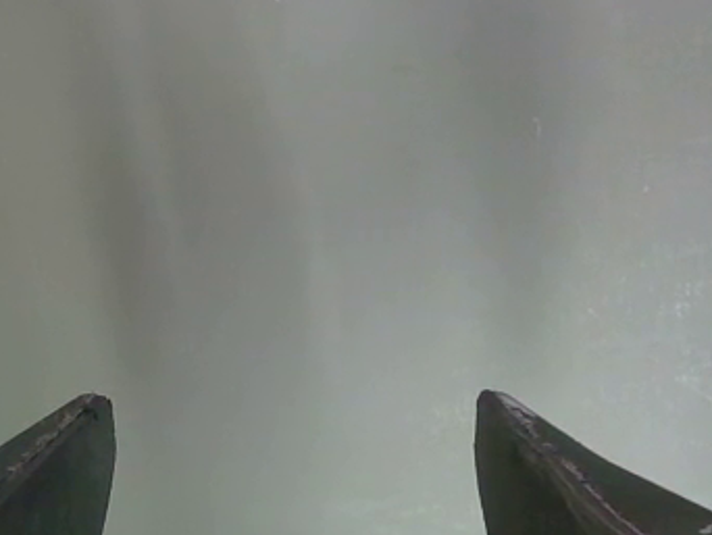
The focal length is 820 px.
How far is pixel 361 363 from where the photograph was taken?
9.27 inches

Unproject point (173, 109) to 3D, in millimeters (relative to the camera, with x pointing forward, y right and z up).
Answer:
(223, -51, 43)

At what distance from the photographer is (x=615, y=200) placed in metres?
0.223

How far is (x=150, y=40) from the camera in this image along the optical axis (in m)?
0.220

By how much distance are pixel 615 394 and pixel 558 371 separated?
1.7cm

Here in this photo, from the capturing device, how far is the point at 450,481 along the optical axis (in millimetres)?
242

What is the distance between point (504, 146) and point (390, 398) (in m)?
0.078

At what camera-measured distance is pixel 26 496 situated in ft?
0.320

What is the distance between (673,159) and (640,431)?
3.01 inches

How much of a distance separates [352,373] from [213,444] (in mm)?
49

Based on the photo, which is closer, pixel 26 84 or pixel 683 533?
pixel 683 533

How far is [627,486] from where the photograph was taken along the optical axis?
100mm

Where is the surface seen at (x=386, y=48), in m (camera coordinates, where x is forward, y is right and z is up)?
(0.218, 0.007, 0.057)

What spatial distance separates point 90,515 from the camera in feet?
0.421

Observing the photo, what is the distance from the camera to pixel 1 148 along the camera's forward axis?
0.227 metres

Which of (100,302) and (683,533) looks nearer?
(683,533)

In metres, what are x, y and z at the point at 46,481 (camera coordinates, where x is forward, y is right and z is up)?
(0.106, -0.042, -0.029)

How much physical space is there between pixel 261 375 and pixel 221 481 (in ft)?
0.122

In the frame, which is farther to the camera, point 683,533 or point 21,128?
point 21,128

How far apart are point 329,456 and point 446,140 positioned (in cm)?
9.8

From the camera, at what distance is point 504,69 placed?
218 millimetres
